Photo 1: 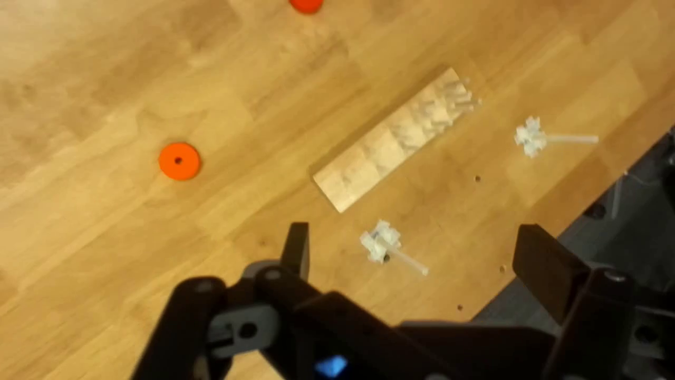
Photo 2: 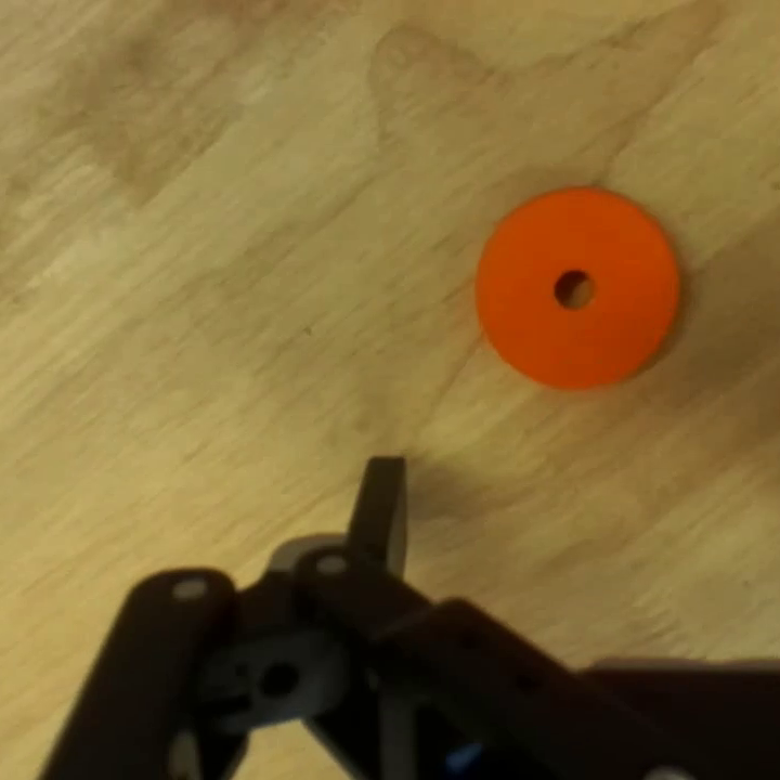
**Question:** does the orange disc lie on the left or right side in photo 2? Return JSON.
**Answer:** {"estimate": "right"}

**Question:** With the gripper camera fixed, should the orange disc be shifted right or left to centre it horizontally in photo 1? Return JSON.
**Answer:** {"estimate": "right"}

